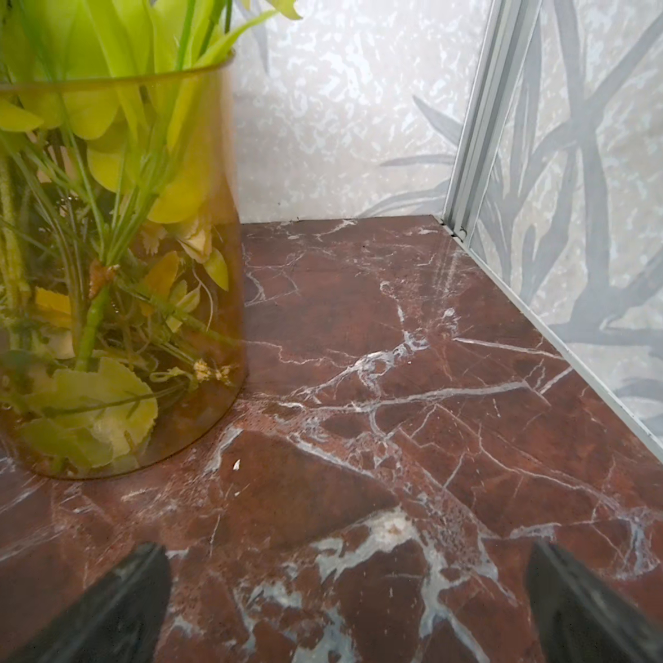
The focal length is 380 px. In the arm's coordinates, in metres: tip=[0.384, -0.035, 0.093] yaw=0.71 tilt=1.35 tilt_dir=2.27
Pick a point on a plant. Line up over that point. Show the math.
Plant: pixel (63, 303)
Where the gripper would land: (336, 662)
Gap right in the image ≈ -0.105 m
Gap up in the image ≈ 0.072 m
Image right, in the arm's axes = (cos(yaw), sin(yaw)) = (cos(0.71), sin(0.71)) = (0.758, 0.652)
Image up, in the arm's axes = (-sin(yaw), cos(yaw)) = (-0.652, 0.758)
Move = gap right · image right + gap up · image up = -0.105 · (0.758, 0.652) + 0.072 · (-0.652, 0.758) = (-0.127, -0.014) m
Goal = tip + move = (0.384, -0.035) + (-0.127, -0.014) = (0.257, -0.049) m
Distance to move = √((-0.127)² + (-0.014)²) = 0.128 m
Already lined up (within 0.02 m)? 0.128 ≥ 0.02, so no
